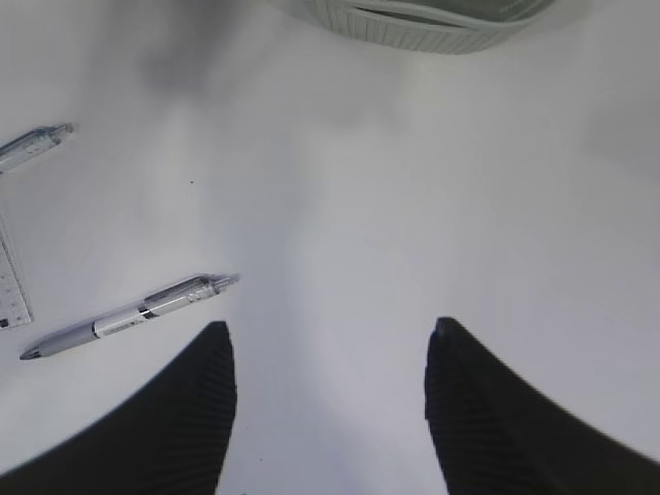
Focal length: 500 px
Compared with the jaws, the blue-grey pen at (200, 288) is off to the left.
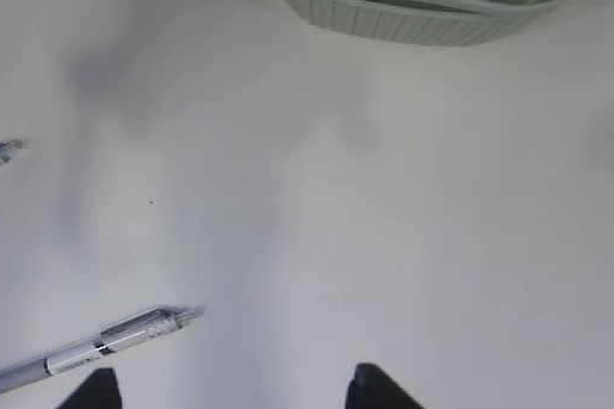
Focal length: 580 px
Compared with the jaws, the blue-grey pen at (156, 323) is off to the left.
